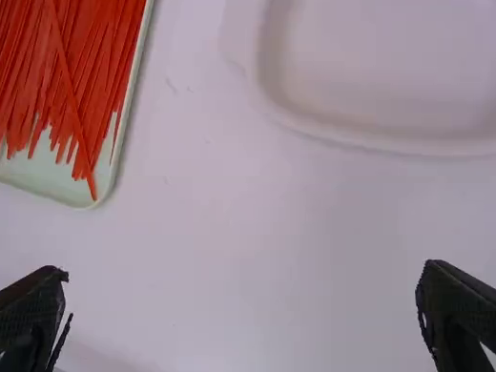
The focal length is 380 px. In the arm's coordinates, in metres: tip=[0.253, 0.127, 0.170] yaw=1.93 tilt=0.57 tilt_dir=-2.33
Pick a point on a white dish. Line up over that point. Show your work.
White dish: pixel (249, 9)
Spot straight below the gripper: (315, 206)
Gap right in the picture ≈ -0.041 m
Gap up in the picture ≈ 0.145 m
Picture right, in the arm's axes = (cos(yaw), sin(yaw)) = (cos(1.93), sin(1.93)) = (-0.352, 0.936)
Picture up, in the arm's axes = (-sin(yaw), cos(yaw)) = (-0.936, -0.352)
Move = gap right · picture right + gap up · picture up = -0.041 · (-0.352, 0.936) + 0.145 · (-0.936, -0.352) = (-0.121, -0.089) m
Goal = tip + move = (0.253, 0.127) + (-0.121, -0.089) = (0.132, 0.038) m
Length of the move = √((-0.121)² + (-0.089)²) = 0.150 m
Lined up already (within 0.02 m)? 0.150 ≥ 0.02, so no
